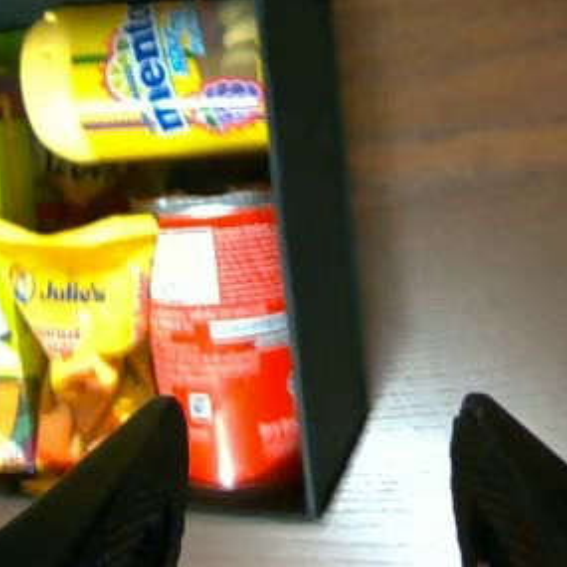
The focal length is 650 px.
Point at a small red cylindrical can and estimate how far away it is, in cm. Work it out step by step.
Pixel: (219, 301)
Edge pixels: (205, 196), (236, 487)
Span in the image = √((236 − 205)² + (487 − 196)²) = 293 px
Real span ≈ 9.9 cm
Distance from the camera = focal length × real span / span in the image = 650 × 9.9 / 293 = 22.0 cm
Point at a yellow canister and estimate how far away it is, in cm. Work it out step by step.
Pixel: (144, 80)
Edge pixels: (137, 4), (148, 158)
Span in the image = √((148 − 137)² + (158 − 4)²) = 154 px
Real span ≈ 5.4 cm
Distance from the camera = focal length × real span / span in the image = 650 × 5.4 / 154 = 22.8 cm
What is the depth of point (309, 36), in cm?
23.7
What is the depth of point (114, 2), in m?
0.23
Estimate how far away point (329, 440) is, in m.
0.22
